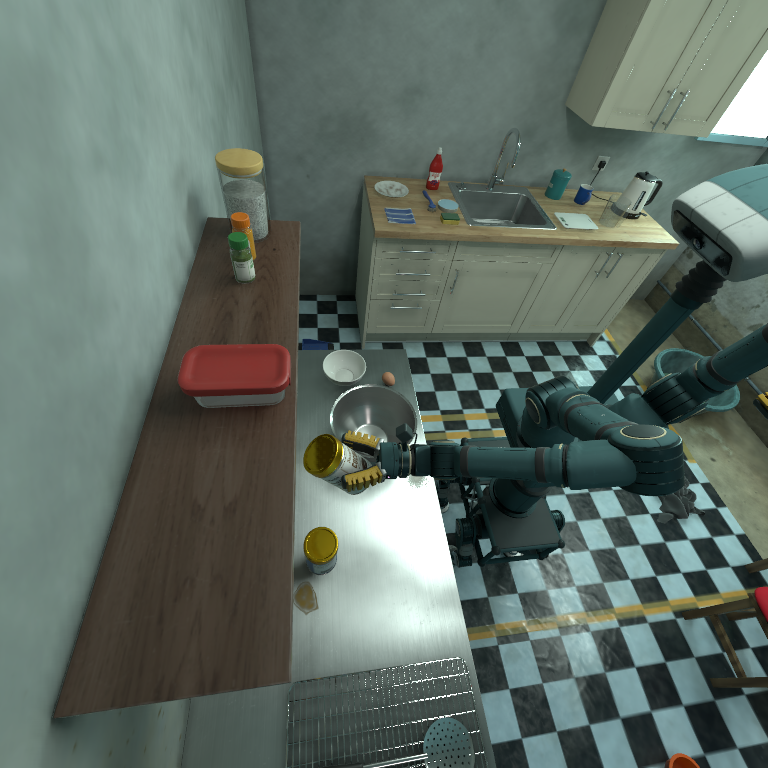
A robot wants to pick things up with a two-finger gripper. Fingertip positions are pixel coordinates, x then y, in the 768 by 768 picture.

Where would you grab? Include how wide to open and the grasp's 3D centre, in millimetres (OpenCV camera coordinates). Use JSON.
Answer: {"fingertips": [[225, 252], [255, 249]], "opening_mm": 60, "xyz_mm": [-302, -281, 802]}

